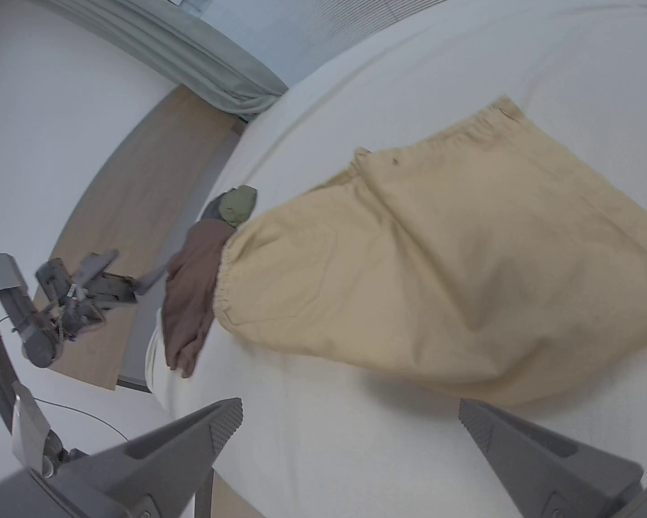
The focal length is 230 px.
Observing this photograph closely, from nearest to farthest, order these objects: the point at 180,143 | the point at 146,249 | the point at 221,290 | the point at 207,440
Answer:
the point at 207,440
the point at 221,290
the point at 146,249
the point at 180,143

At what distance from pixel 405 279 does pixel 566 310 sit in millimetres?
119

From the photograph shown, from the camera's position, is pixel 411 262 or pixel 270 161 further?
pixel 270 161

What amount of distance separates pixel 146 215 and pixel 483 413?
114.9cm

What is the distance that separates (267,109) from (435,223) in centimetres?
132.4

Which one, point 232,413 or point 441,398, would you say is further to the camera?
point 441,398

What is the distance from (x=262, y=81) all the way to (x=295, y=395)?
1.422 m

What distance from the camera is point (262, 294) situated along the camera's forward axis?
27.8 centimetres

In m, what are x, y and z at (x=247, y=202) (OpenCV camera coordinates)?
(-0.175, -0.131, 0.534)

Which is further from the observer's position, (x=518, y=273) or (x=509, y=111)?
(x=509, y=111)

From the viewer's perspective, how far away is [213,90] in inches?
41.11

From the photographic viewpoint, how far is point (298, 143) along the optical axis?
53.2 centimetres

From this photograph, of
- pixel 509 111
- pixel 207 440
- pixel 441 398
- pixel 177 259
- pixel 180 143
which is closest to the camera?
pixel 207 440

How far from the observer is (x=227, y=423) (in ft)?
0.251

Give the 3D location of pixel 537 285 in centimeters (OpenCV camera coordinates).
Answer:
(14.3, 1.4, 11.9)

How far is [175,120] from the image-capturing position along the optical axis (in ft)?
3.273

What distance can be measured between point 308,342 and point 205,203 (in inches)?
38.14

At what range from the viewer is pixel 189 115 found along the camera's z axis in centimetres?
105.2

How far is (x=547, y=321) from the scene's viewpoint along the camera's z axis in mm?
105

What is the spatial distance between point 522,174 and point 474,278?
0.108 m

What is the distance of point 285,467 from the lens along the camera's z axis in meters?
0.181

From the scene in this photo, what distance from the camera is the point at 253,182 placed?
62.1 centimetres

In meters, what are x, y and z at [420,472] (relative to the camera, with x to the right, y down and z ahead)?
(0.063, 0.144, 0.112)
